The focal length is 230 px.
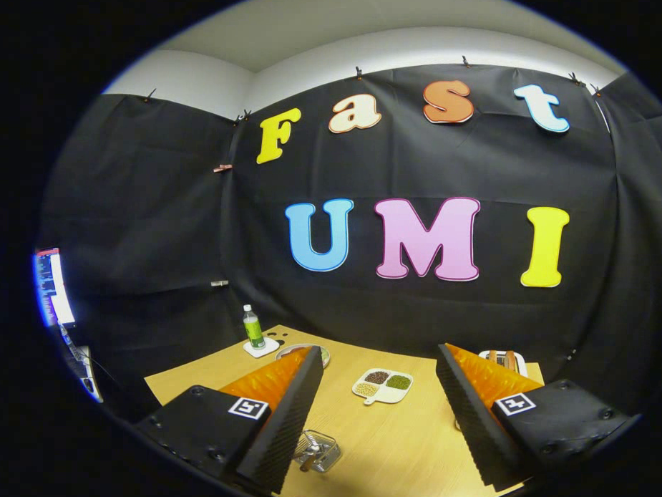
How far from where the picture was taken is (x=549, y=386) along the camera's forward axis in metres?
0.046

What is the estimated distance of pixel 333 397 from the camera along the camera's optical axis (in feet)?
1.778

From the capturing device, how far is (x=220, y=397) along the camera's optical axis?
7.1cm

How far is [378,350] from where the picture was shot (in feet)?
2.840

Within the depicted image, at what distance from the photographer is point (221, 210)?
1303 millimetres

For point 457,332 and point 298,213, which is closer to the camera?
point 457,332

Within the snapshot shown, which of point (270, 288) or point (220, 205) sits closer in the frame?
point (270, 288)

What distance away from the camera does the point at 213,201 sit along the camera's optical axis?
1254 mm

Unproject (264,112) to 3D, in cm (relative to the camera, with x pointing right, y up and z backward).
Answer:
(-43.4, 88.6, -110.5)

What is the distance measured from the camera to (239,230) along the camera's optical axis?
127.6cm

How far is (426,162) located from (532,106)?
0.519 meters

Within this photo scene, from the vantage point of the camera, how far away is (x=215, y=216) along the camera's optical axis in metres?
1.275

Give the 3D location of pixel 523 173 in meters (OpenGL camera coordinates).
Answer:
(0.587, 0.289, -0.520)

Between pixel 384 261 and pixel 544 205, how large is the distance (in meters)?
0.600

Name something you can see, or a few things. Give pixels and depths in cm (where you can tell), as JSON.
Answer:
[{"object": "round plate", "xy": [324, 356]}, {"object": "lit screen", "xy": [52, 288]}, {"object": "wooden table", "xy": [411, 449]}, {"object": "green bottle", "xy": [253, 327], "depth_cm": 85.5}, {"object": "wire cutlery holder", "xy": [318, 451]}, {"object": "white dish", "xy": [391, 393], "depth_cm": 50.7}]

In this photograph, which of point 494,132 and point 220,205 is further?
point 220,205

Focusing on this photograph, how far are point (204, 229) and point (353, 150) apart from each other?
3.103 feet

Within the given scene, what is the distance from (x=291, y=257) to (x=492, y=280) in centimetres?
82.3
